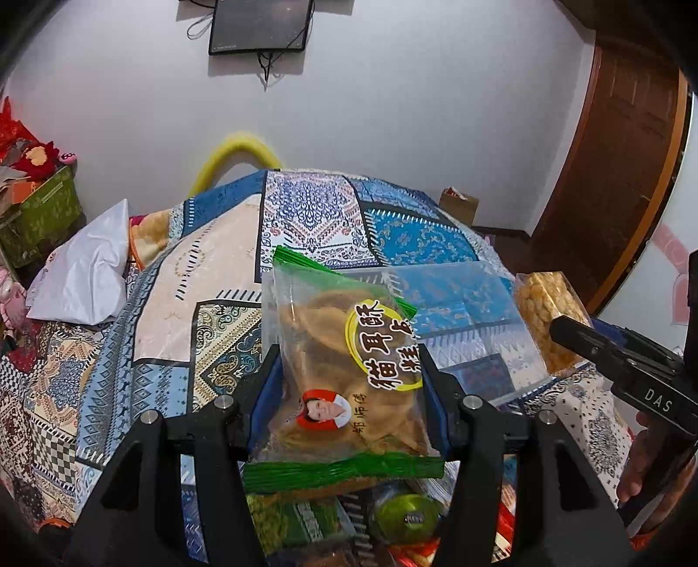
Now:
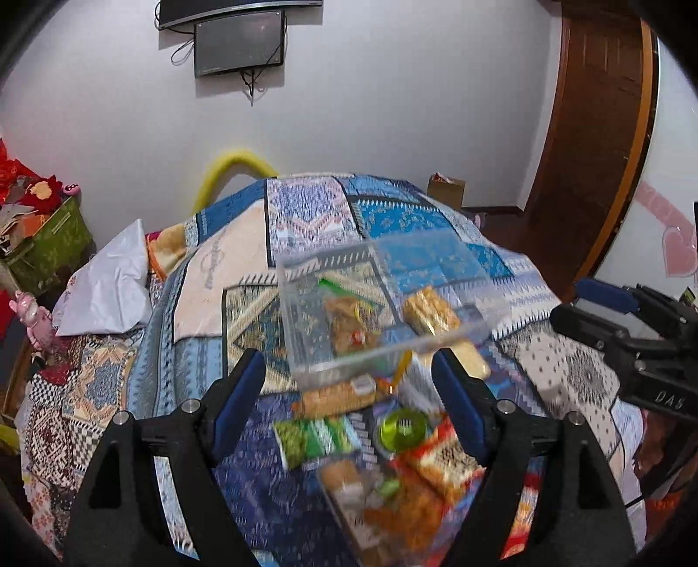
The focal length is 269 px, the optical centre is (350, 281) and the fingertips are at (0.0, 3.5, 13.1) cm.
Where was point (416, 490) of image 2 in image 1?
out of view
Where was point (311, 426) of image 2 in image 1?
[293, 509]
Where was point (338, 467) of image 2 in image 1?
[325, 560]
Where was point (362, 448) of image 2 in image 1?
[355, 535]
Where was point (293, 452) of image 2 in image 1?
[270, 538]
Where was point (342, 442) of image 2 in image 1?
[332, 528]
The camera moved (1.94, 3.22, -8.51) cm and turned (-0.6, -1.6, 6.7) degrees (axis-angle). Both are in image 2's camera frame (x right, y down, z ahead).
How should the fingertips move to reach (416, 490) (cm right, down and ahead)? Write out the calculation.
Same point in image 1: out of view, so can't triangulate
Depth by eye ≈ 17.4 cm
Right of the camera ≈ 5.7 cm
Down from the camera ≈ 17.9 cm
Offset = (right, down, depth) − fingertips = (5.7, 17.9, 17.4) − (0.0, 3.5, 13.1) = (5.7, 14.4, 4.3) cm
Between the fingers? no
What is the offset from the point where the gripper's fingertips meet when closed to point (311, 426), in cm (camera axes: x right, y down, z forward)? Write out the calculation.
Same point in image 1: (293, 509)
Lens distortion: too large to triangulate
Depth by eye ≈ 23.5 cm
Right of the camera ≈ -3.8 cm
Down from the camera ≈ 14.3 cm
Offset = (right, down, depth) − fingertips = (-3.8, 14.3, 23.5) − (0.0, 3.5, 13.1) = (-3.8, 10.8, 10.4) cm
Between the fingers? no
